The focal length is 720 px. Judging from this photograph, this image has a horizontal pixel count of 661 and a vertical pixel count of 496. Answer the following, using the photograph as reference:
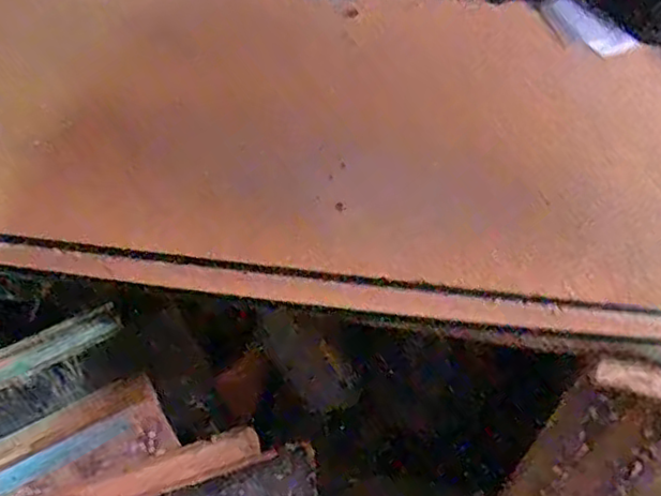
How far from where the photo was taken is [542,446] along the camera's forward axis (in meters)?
0.927

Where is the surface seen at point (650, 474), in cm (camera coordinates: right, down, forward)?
(41.9, 29.7, 92.0)

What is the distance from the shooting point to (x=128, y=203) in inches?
44.06

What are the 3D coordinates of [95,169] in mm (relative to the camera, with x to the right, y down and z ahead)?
(-351, -115, 1097)

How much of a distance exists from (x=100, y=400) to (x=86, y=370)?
0.195ft

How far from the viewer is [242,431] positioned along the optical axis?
1.030 metres

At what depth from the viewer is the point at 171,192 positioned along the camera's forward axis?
3.686 ft

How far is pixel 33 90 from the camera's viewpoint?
3.331ft

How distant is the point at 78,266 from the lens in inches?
29.30

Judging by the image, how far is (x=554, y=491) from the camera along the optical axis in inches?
37.88

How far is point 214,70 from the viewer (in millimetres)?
1070

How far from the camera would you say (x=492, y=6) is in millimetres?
1067

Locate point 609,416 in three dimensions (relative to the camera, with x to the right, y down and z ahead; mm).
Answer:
(345, 209, 876)
